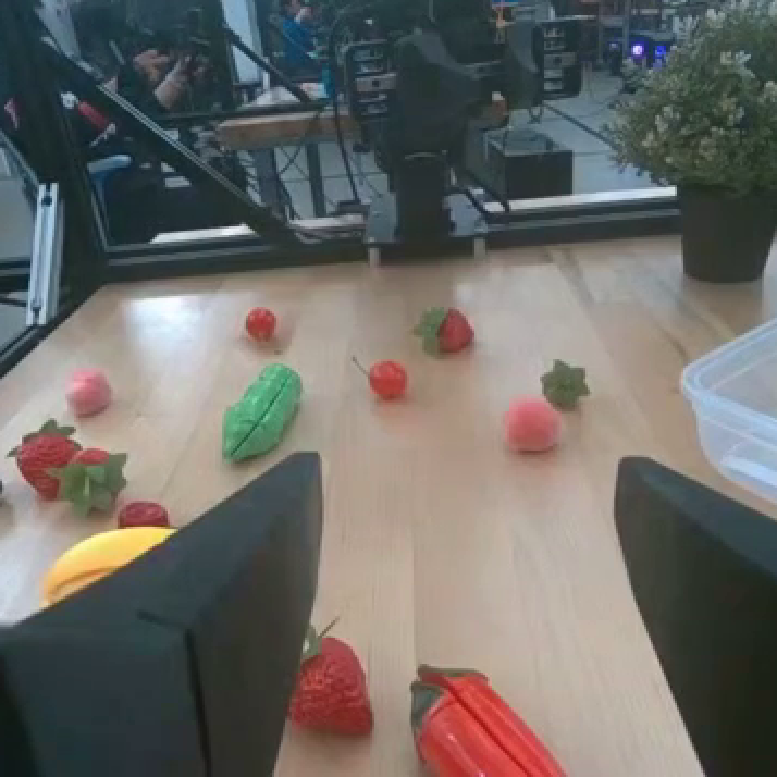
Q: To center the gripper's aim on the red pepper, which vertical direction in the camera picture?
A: down
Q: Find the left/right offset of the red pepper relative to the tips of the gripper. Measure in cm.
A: right by 1.2 cm
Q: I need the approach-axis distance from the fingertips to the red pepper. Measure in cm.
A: approx. 6.9 cm
